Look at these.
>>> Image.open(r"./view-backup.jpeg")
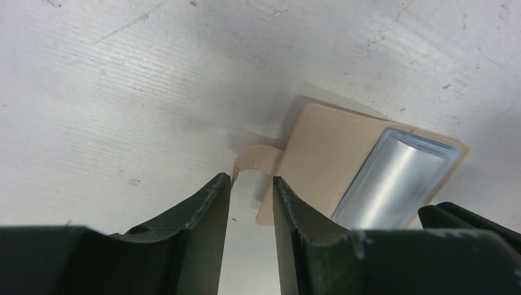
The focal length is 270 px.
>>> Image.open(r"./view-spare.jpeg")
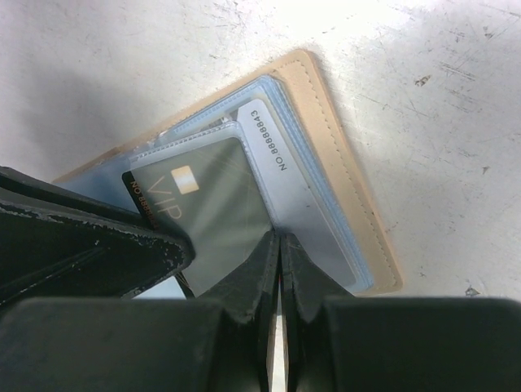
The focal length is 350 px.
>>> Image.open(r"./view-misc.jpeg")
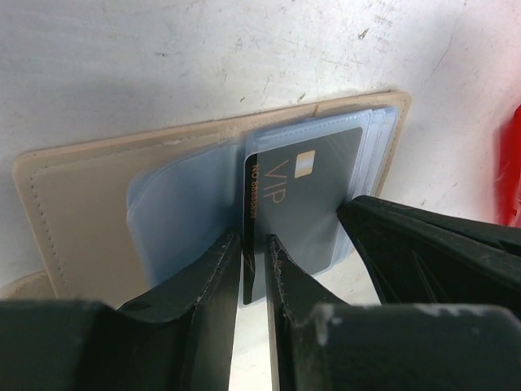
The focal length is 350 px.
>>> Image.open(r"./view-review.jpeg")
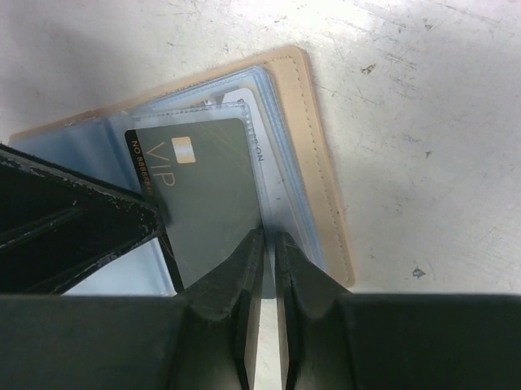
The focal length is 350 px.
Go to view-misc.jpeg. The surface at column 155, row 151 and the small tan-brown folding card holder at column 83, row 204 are 3 cm apart.
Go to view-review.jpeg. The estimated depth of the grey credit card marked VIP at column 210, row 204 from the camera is 15 cm.
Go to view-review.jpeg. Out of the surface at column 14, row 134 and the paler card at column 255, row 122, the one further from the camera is the surface at column 14, row 134.
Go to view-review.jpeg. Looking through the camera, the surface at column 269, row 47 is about 13 cm away.
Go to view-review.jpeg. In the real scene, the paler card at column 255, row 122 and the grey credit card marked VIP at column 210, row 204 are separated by 4 cm, point to point.
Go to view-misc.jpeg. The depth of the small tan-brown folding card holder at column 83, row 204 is 10 cm.
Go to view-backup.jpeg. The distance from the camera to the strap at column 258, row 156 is 20 cm.
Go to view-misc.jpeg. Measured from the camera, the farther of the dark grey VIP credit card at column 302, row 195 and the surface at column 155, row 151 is the dark grey VIP credit card at column 302, row 195.
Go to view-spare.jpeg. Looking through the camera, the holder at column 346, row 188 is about 14 cm away.
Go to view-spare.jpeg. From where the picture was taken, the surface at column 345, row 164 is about 13 cm away.
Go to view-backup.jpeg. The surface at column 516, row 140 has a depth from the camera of 23 cm.
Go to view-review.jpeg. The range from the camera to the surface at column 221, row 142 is 14 cm.
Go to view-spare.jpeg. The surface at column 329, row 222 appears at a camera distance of 14 cm.
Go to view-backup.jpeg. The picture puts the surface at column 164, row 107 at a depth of 17 cm.
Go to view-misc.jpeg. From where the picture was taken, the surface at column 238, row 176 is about 13 cm away.
